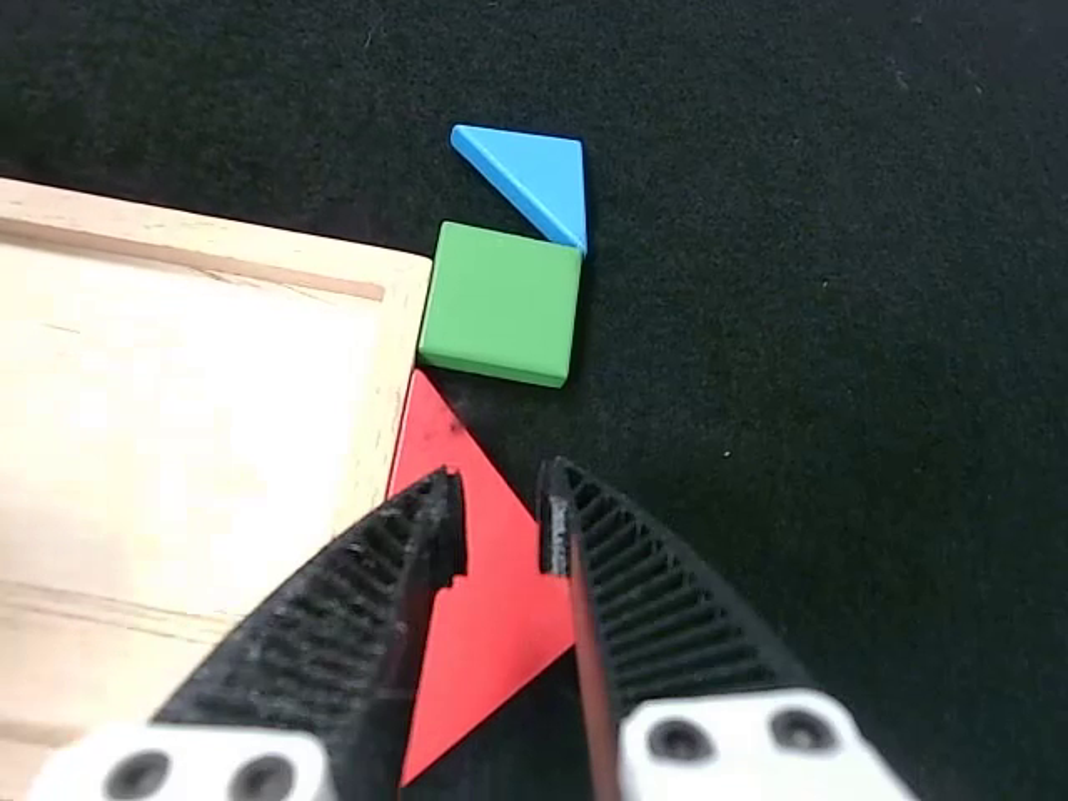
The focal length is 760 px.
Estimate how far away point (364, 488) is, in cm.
16.3
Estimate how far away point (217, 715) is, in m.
0.080
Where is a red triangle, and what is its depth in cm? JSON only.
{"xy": [503, 628], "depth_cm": 15.8}
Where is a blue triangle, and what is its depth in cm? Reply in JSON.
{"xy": [538, 176], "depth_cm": 19.3}
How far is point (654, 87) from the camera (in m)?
0.221
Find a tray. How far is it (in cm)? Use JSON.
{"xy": [219, 249], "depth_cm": 17.6}
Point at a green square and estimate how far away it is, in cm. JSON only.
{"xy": [503, 306], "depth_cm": 17.9}
